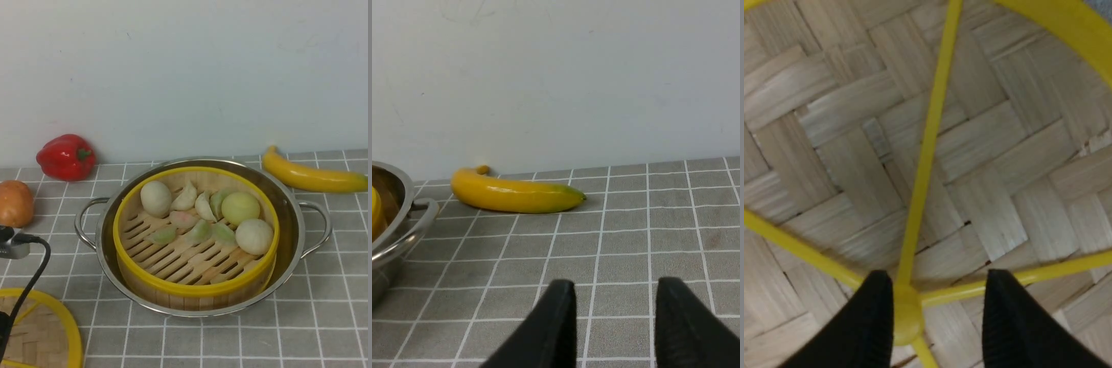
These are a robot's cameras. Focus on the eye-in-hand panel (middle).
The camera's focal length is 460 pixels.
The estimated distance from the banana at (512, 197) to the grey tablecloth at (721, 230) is 199 mm.
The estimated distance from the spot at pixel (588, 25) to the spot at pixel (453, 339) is 322 mm.
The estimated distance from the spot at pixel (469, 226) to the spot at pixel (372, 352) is 157 mm.
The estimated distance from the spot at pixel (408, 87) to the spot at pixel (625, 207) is 276 mm.
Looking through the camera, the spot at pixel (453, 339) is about 325 mm away.
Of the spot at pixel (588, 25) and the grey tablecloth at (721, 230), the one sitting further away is the spot at pixel (588, 25).
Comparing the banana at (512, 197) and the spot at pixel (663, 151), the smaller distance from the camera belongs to the banana at (512, 197).
